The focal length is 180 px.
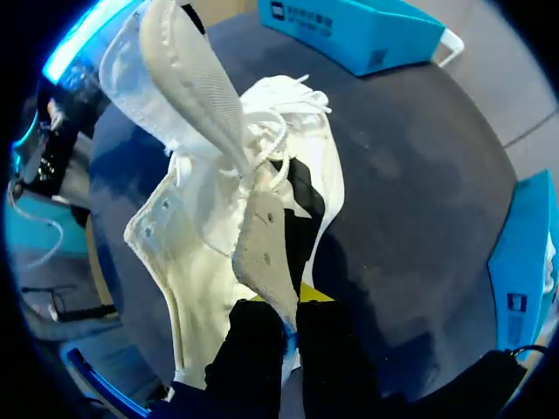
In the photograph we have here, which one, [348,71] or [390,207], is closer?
[390,207]

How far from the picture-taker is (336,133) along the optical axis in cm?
22.5

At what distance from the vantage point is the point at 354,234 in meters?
0.205

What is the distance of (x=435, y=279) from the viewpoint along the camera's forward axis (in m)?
0.186

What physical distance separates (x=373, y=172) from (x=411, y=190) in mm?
61

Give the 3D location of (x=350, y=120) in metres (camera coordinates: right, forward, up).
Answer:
(0.083, 0.227, 0.135)

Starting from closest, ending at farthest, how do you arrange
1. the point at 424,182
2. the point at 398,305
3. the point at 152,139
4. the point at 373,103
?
1. the point at 398,305
2. the point at 424,182
3. the point at 373,103
4. the point at 152,139

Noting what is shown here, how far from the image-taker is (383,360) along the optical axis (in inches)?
6.85

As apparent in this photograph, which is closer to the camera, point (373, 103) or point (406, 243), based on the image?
point (406, 243)

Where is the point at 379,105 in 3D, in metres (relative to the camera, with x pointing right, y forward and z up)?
(0.138, 0.229, 0.173)

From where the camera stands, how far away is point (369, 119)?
0.741ft

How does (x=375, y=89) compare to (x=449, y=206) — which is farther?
(x=375, y=89)

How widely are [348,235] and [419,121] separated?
23.0 cm

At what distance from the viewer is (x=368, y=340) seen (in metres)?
0.183

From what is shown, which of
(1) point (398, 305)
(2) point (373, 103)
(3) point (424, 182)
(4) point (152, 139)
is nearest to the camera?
(1) point (398, 305)

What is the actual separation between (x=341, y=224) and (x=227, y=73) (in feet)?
1.119

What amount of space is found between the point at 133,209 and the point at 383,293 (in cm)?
40.5

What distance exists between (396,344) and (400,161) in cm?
25.5

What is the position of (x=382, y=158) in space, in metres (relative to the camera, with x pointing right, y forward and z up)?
(0.120, 0.216, 0.075)

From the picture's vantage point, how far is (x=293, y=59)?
25.7cm

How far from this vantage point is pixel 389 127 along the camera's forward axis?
22.2 centimetres

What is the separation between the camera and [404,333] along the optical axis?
0.178m

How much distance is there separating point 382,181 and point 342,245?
9.7cm
